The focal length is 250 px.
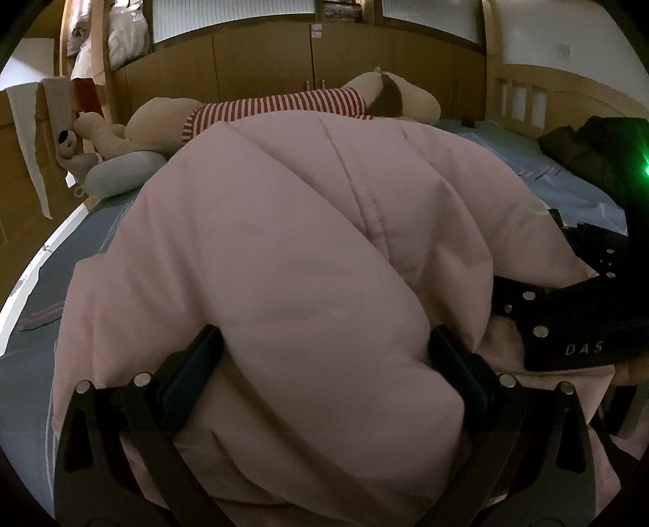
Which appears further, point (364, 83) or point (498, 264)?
point (364, 83)

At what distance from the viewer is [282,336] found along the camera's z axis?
0.260 ft

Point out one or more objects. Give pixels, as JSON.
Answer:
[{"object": "ribbed window panes", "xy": [227, 16]}, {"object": "green indicator light", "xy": [645, 166]}]

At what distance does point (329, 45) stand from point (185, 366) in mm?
1131

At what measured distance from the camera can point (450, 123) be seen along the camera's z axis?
956 millimetres

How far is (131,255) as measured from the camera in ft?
0.328

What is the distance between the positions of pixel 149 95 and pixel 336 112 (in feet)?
2.457

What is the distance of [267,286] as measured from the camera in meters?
0.085

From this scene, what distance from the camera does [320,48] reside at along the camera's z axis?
0.743 meters

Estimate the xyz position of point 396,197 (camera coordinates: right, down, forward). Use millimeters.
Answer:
(34, -29, 114)

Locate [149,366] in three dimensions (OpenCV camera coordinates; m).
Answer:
(-0.078, 0.048, 0.083)

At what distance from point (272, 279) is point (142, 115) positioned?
0.790 metres

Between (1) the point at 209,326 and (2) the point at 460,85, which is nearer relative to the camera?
(1) the point at 209,326

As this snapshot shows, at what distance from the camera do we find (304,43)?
718 millimetres

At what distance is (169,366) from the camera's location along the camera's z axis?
0.072 meters

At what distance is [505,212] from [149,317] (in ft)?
0.645

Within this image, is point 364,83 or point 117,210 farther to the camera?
point 364,83

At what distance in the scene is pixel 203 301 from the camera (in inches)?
3.91
